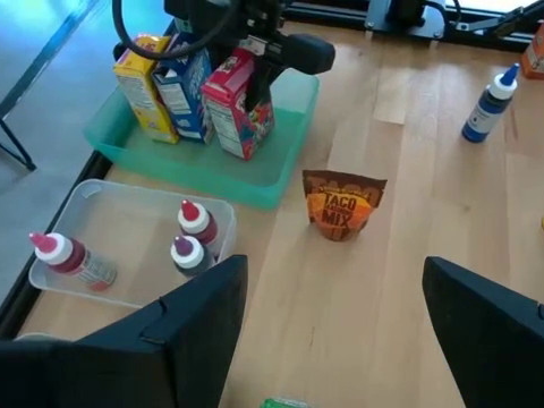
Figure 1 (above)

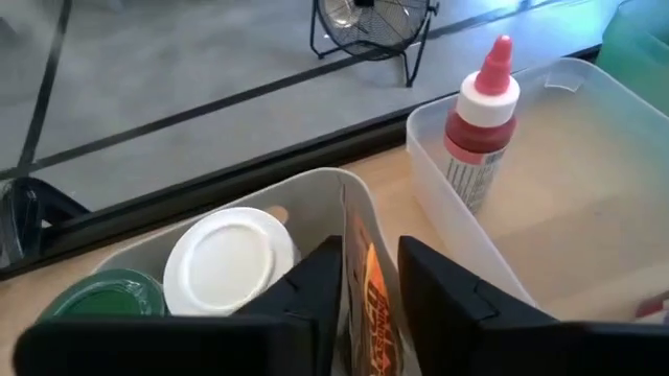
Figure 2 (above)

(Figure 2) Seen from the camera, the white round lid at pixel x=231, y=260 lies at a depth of 11.1 centimeters.
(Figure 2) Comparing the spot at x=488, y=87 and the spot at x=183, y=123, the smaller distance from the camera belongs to the spot at x=488, y=87.
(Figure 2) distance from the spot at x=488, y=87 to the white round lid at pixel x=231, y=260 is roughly 13.6 centimeters
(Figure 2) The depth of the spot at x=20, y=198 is 24.5 centimeters.
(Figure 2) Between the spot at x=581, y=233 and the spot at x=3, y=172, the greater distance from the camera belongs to the spot at x=3, y=172.
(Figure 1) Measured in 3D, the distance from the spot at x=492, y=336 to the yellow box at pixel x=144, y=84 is 43.7 centimeters.
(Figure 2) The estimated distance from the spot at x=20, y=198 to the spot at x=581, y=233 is 39.1 centimeters.
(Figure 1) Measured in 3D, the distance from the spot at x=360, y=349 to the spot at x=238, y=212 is 21.6 centimeters.
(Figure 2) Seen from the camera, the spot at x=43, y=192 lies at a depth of 26.5 centimeters.
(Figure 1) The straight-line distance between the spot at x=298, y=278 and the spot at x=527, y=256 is 27.2 centimeters.
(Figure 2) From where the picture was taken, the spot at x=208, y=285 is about 10.7 centimeters away.
